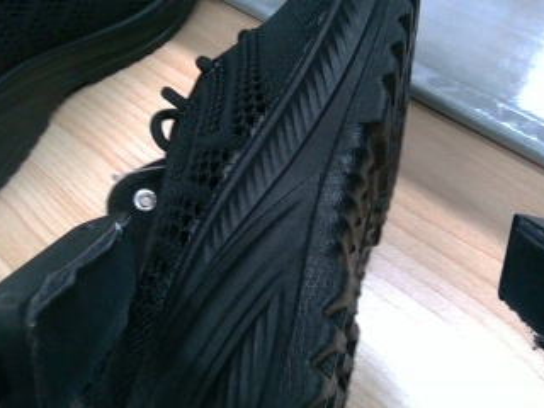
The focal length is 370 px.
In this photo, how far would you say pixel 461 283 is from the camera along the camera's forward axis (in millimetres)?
164

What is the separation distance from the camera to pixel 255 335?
71 millimetres

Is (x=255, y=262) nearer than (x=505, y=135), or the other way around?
(x=255, y=262)

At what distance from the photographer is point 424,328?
15.5 centimetres

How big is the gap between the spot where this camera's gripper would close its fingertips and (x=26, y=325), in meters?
0.08

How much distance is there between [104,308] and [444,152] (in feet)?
0.61

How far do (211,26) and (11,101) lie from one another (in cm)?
13.6

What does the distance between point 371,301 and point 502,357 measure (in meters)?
0.06

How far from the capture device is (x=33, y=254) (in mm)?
179

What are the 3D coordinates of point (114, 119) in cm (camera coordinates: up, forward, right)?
(5.0, 22.0, -9.2)

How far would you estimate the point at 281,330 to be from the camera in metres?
0.08

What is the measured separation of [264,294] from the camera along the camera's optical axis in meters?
0.08

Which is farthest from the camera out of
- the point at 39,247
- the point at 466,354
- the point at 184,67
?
the point at 184,67

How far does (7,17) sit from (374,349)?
221 mm

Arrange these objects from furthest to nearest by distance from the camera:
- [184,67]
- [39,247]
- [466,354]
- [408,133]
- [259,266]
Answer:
1. [184,67]
2. [408,133]
3. [39,247]
4. [466,354]
5. [259,266]

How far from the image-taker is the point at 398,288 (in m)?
0.16

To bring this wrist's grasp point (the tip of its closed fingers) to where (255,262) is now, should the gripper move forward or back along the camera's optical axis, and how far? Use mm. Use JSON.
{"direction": "back", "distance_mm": 29}

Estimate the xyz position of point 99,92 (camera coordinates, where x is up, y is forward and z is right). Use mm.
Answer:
(69, 232, -107)

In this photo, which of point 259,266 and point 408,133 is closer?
point 259,266

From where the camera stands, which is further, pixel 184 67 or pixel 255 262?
pixel 184 67

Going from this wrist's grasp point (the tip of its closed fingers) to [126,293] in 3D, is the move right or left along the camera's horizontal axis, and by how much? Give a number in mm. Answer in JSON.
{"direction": "left", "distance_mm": 44}

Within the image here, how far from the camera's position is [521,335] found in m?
0.15

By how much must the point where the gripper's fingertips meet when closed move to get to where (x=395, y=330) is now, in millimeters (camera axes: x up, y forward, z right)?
(-47, 43, 40)

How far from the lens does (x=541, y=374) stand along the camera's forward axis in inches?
5.67

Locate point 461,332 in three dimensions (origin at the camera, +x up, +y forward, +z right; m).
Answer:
(-0.054, 0.153, 0.080)

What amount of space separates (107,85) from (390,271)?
20.0 cm

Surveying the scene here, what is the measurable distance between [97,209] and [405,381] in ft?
0.54
